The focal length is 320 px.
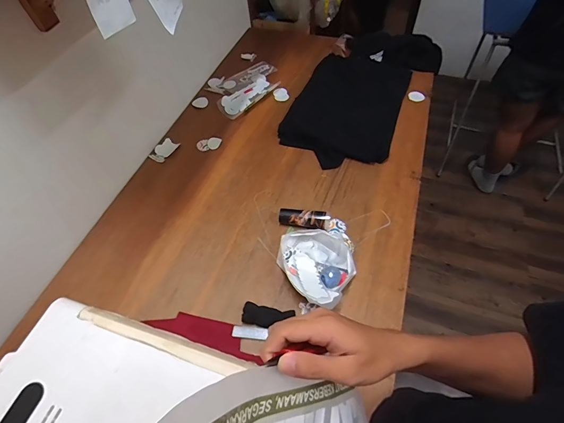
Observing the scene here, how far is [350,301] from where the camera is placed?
80.7 cm

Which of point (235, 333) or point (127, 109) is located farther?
point (127, 109)

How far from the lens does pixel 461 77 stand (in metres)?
2.43

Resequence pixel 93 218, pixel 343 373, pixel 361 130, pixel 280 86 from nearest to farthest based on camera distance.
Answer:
pixel 343 373, pixel 93 218, pixel 361 130, pixel 280 86

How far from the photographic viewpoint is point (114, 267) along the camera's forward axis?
35.45 inches

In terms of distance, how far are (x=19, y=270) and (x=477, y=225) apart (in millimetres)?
2028

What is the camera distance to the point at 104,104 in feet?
3.23

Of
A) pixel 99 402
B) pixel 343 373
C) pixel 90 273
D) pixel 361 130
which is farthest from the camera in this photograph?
pixel 361 130

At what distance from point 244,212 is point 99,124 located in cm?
51.6

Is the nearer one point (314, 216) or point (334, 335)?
point (334, 335)

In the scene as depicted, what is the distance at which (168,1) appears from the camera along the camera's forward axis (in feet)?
2.04

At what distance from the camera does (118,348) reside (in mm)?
600

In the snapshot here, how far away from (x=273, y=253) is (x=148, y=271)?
0.34m

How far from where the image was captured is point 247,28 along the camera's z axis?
160.4cm

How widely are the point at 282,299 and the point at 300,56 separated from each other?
1.06 m

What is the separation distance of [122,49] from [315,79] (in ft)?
2.19

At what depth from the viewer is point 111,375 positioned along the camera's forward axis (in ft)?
1.89

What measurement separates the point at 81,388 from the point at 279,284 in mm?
453

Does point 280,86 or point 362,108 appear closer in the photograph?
point 362,108

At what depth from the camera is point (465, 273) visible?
5.457ft

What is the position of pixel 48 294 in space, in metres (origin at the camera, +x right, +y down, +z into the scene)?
(-0.617, 0.220, 0.857)

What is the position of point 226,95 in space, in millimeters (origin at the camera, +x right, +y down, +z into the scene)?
(-219, -456, 1280)

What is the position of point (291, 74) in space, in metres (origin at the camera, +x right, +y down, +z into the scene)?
(0.044, -0.608, 1.438)
